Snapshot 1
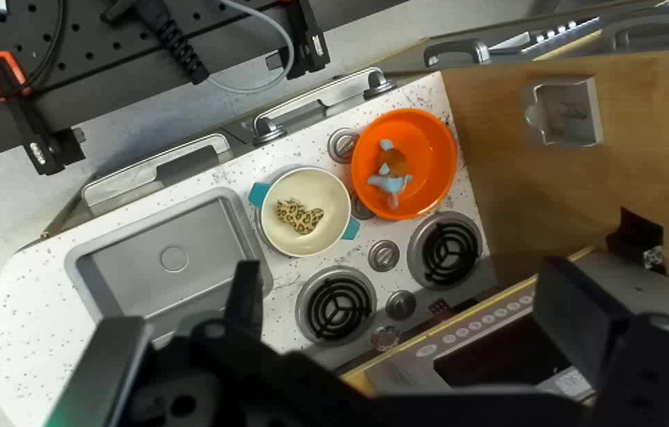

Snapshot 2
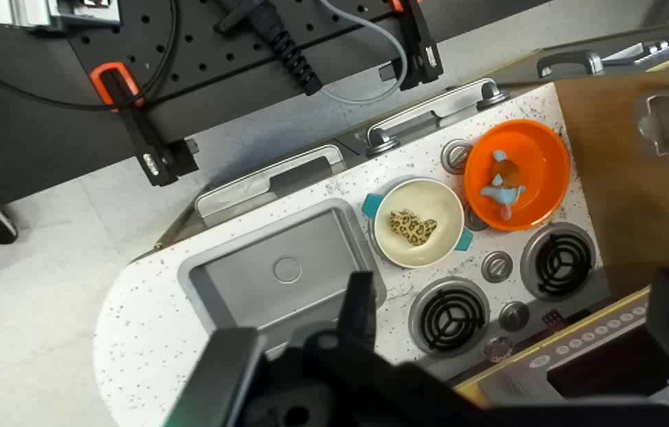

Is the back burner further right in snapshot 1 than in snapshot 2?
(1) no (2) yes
(1)
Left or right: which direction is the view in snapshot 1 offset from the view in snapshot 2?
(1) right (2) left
(1)
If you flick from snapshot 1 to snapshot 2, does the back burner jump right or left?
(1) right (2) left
(1)
